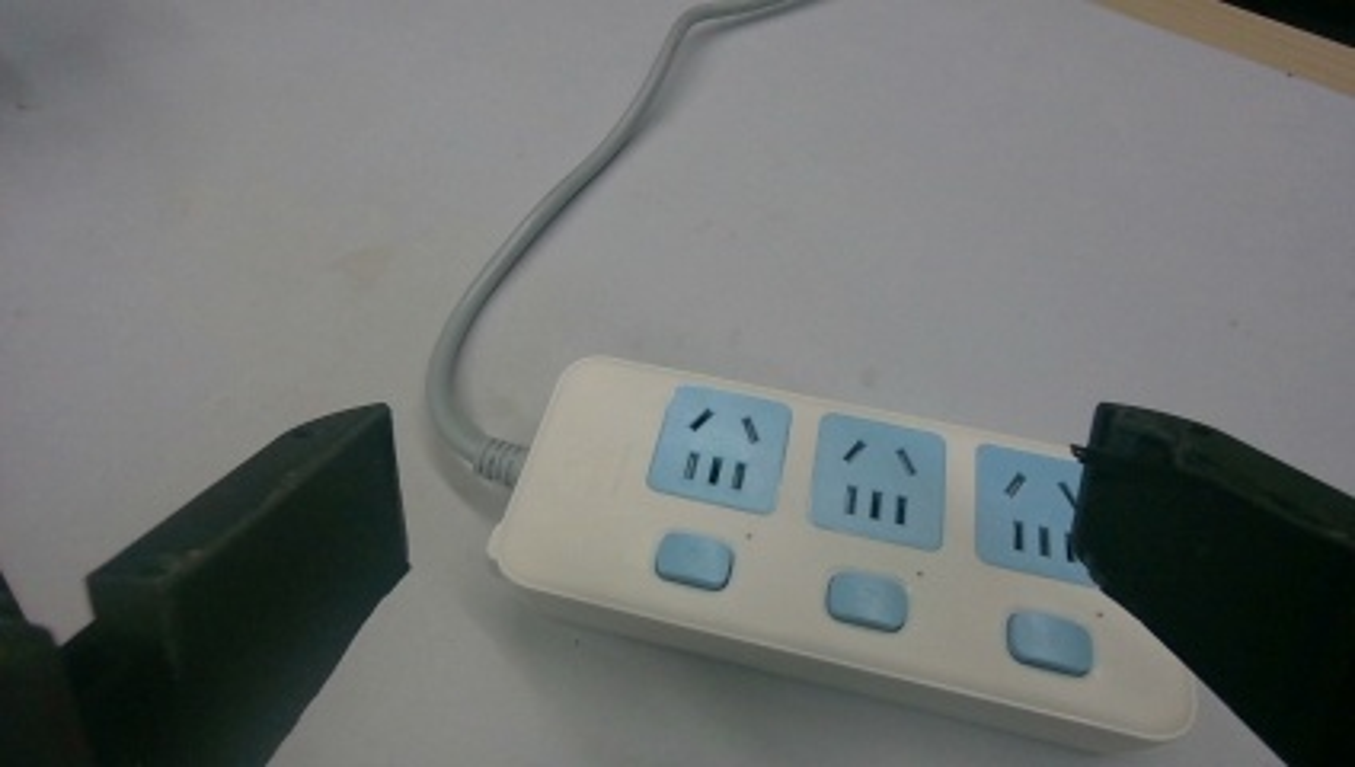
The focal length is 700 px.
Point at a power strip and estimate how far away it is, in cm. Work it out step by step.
Location: (803, 535)
Opposite edges: (828, 681), (894, 418)
Apparent span = sqrt((894 - 828)^2 + (681 - 418)^2) = 271 px
Physical span ≈ 7.1 cm
Depth = focal length * physical span / apparent span = 700 * 7.1 / 271 = 18.3 cm
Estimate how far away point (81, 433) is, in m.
0.225
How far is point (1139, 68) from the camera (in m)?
0.333
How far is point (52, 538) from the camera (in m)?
0.205
